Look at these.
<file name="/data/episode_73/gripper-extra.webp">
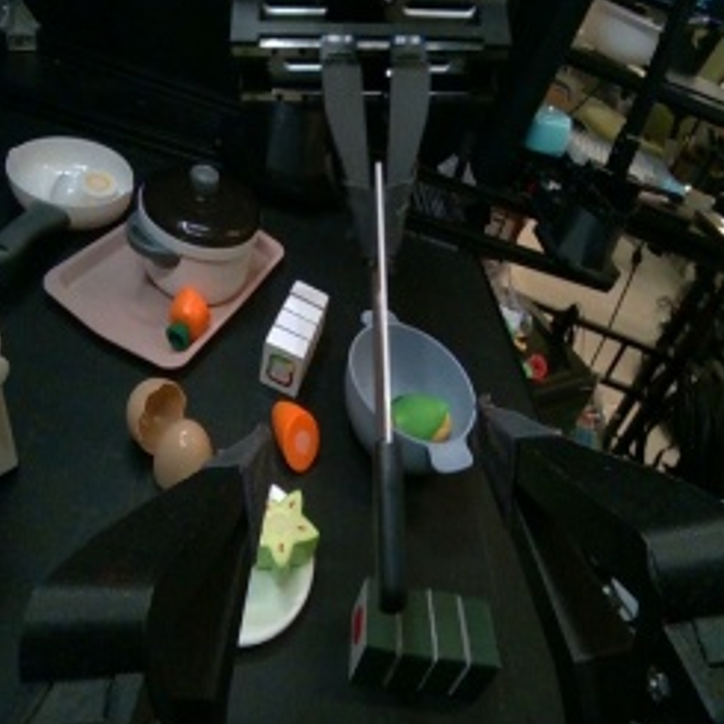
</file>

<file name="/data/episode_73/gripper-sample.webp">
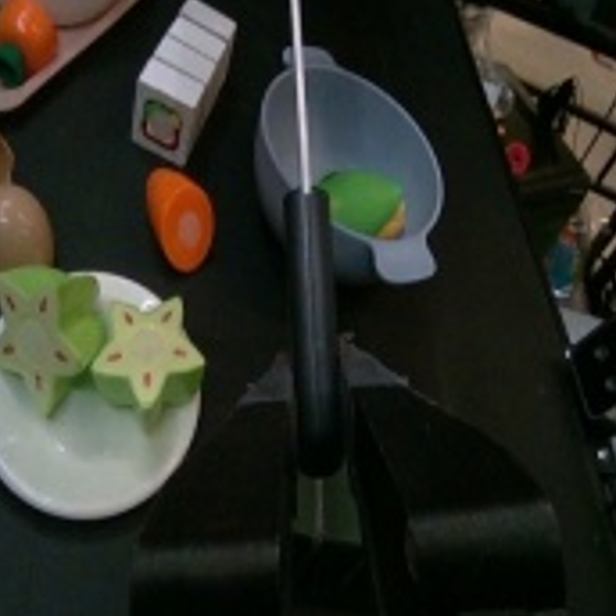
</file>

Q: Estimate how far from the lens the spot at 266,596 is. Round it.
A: about 7 cm
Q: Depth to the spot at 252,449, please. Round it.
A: about 9 cm
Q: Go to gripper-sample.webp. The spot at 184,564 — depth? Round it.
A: about 7 cm
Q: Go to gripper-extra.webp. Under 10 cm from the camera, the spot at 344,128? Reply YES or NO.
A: NO
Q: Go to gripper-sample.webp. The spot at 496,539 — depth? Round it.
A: about 7 cm
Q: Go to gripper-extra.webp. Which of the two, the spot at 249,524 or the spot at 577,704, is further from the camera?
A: the spot at 249,524
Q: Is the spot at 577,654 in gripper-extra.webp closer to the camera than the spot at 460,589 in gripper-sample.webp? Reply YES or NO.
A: NO
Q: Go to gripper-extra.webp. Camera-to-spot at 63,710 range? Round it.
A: about 7 cm
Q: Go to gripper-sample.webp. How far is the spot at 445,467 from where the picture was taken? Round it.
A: about 8 cm
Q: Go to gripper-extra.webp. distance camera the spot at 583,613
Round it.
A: about 11 cm
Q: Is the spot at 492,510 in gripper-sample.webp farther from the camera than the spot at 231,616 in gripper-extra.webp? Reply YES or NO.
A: NO
